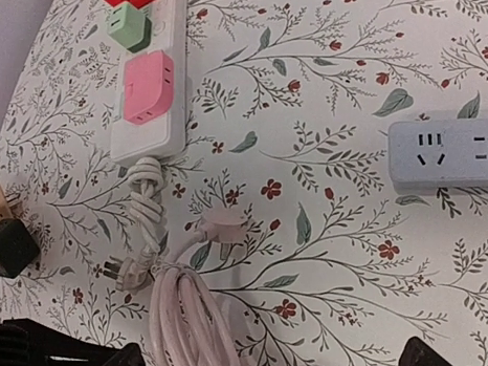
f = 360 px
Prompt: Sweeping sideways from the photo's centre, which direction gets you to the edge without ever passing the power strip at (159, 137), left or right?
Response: right

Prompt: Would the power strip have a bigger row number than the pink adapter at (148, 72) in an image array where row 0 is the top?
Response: yes

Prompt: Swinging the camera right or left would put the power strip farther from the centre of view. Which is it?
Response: right

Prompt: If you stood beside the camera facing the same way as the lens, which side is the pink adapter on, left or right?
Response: left

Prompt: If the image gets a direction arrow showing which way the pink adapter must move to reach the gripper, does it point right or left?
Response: right

